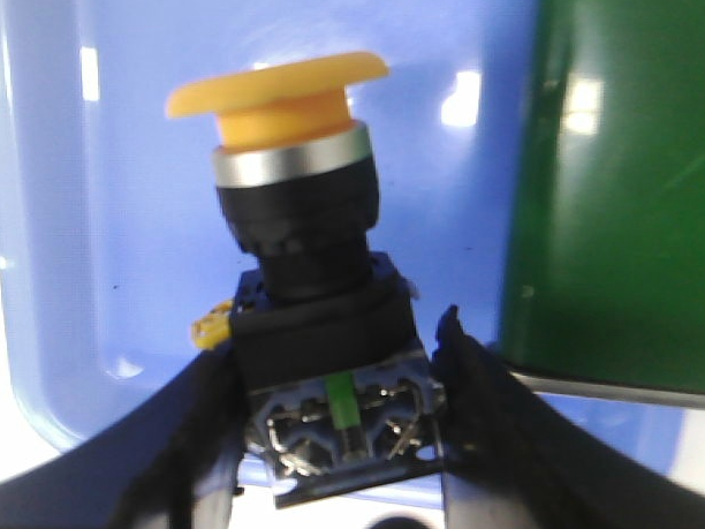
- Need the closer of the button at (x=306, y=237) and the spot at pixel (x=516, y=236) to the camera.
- The button at (x=306, y=237)
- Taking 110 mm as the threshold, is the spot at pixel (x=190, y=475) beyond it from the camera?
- No
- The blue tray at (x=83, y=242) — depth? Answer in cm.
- 24.5 cm
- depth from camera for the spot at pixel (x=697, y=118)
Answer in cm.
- 14.5 cm
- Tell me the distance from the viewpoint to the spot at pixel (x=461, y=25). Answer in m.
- 0.205 m
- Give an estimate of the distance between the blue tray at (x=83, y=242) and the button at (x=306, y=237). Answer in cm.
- 18.1 cm
